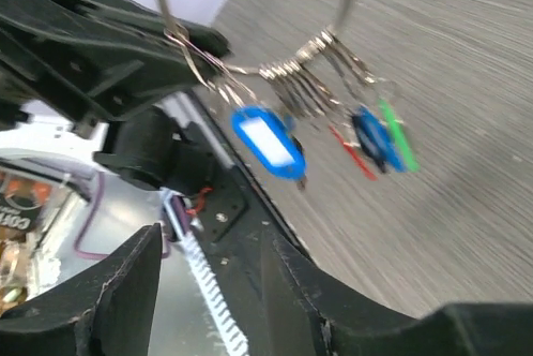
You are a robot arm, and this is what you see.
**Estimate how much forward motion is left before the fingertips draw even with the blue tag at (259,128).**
1.9 in

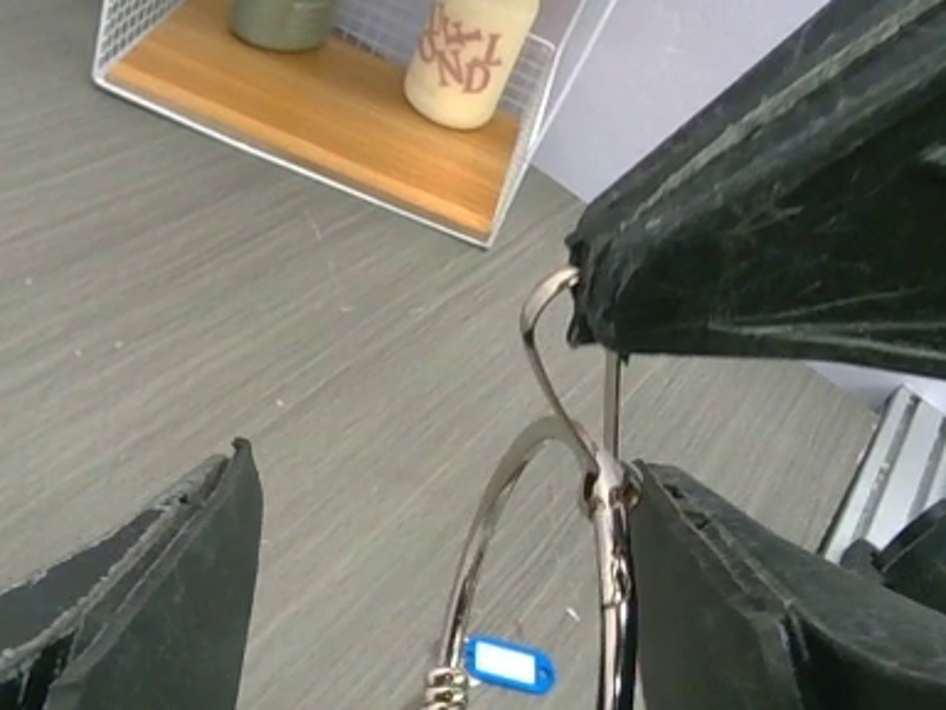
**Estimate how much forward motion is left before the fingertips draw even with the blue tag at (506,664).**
4.2 in

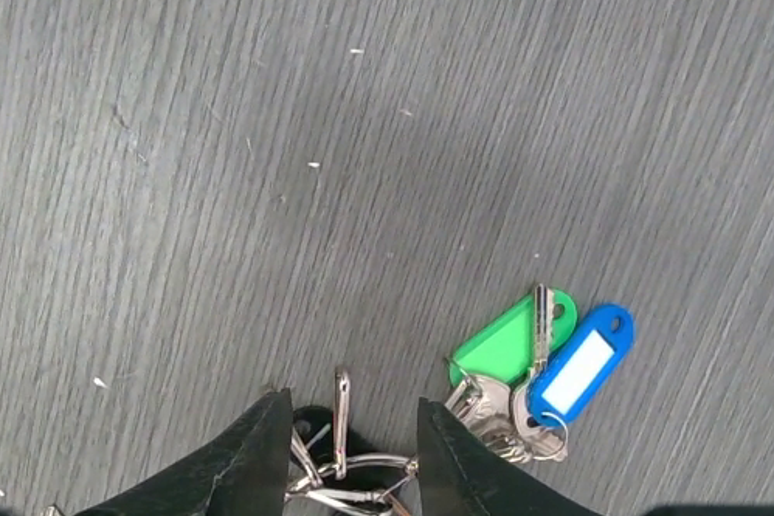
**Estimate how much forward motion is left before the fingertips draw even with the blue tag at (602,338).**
2.0 in

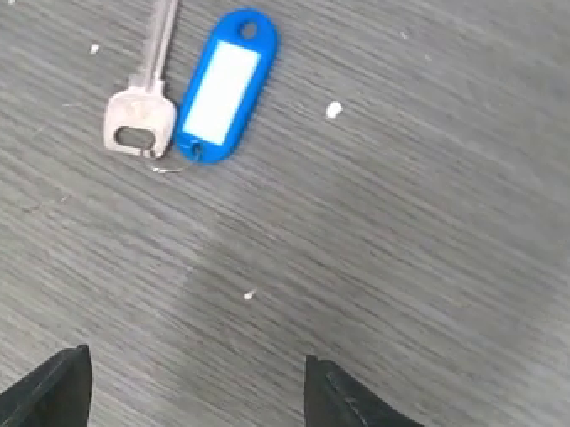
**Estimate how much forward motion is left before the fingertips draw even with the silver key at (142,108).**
3.8 in

